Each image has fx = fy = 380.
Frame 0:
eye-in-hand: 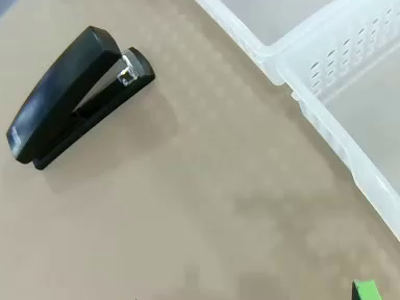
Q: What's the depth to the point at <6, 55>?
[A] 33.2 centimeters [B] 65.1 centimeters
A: A
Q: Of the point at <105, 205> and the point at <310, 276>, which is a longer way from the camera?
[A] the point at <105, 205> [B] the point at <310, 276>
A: A
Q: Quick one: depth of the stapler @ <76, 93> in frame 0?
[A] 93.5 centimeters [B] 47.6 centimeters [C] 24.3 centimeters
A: C
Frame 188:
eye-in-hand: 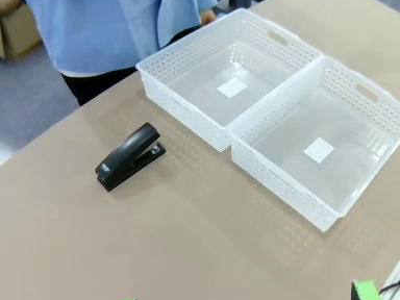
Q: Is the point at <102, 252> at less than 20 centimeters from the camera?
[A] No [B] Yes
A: A
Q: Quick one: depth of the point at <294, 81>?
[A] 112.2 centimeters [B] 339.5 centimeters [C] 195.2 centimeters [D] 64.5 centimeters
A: D
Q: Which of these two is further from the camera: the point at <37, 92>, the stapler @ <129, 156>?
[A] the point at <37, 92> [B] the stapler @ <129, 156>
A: A
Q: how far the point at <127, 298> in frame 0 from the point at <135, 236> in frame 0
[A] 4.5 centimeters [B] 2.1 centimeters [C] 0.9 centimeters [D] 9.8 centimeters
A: A
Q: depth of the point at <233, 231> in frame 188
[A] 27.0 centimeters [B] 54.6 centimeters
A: B
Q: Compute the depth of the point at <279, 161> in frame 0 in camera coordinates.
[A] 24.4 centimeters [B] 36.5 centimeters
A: A
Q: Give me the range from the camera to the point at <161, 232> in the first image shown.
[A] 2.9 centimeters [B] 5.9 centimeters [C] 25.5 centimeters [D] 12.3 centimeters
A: C
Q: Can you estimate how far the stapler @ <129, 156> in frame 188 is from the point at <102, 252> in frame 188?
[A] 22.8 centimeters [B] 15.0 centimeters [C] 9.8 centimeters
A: B
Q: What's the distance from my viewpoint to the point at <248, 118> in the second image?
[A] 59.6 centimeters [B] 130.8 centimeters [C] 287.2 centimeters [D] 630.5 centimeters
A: A
